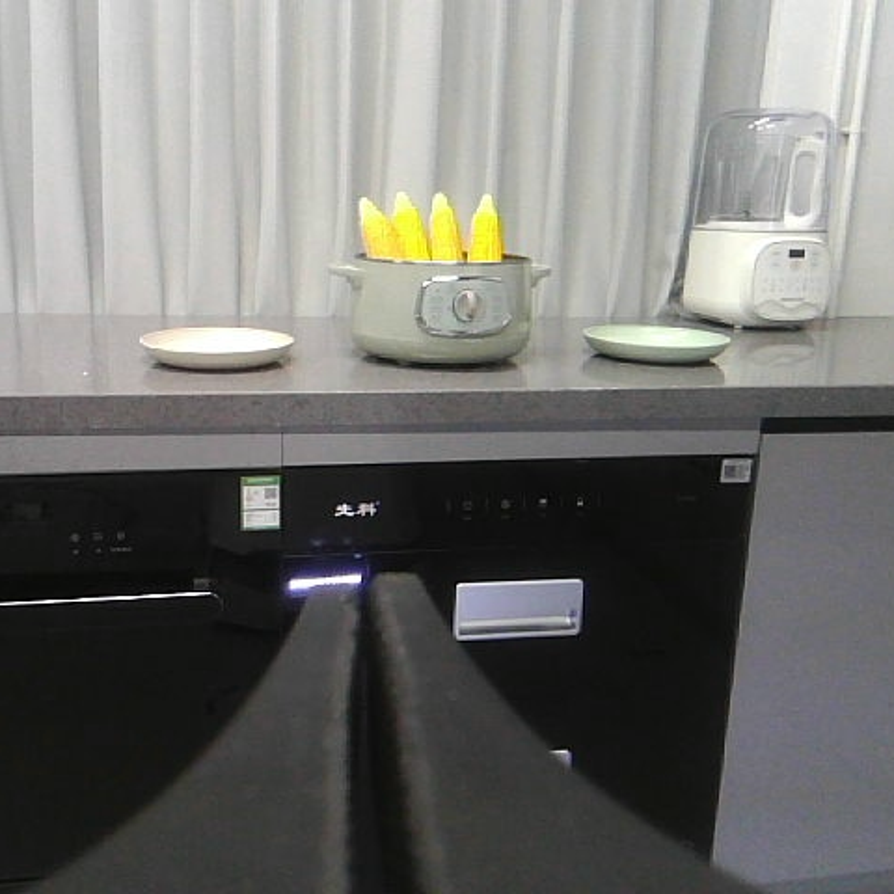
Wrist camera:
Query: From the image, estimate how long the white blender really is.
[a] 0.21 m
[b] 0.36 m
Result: b
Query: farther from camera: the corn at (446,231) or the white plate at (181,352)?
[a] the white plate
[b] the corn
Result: b
